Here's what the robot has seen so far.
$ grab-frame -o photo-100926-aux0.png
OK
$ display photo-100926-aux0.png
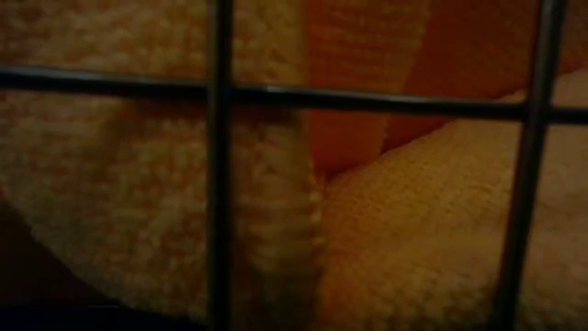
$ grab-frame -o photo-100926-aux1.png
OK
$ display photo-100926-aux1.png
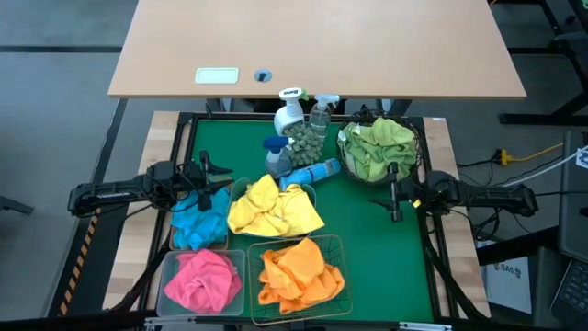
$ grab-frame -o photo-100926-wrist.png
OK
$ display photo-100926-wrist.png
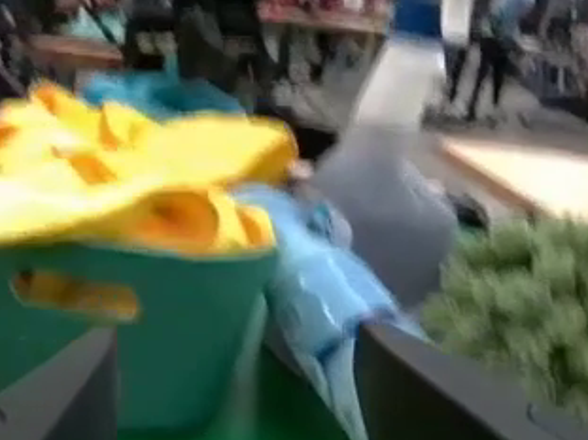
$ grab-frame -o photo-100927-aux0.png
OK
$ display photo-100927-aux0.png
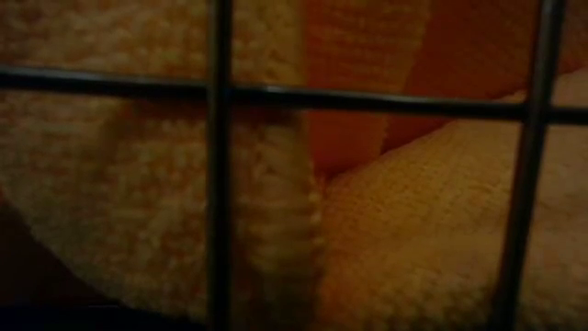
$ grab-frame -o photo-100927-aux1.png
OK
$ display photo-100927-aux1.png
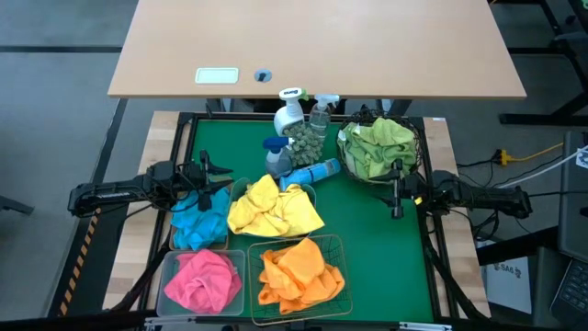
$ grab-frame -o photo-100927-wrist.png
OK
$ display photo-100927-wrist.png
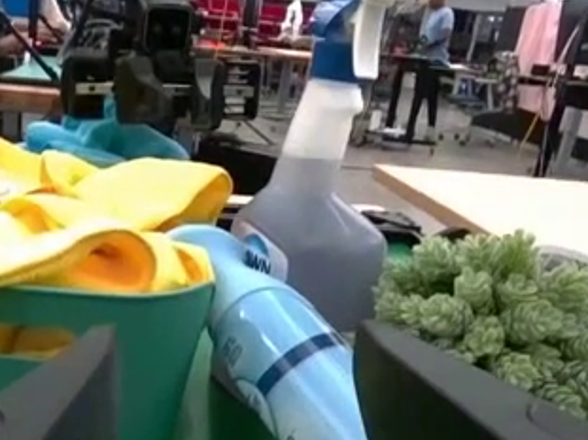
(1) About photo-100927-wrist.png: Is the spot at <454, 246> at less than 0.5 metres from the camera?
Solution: yes
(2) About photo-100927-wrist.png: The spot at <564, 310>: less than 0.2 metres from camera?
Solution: no
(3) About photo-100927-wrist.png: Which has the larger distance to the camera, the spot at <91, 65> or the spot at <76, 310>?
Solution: the spot at <91, 65>
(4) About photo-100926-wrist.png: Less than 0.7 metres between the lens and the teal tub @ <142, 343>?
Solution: yes
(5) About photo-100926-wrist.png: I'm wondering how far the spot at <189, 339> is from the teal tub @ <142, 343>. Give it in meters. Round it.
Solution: 0.02 metres
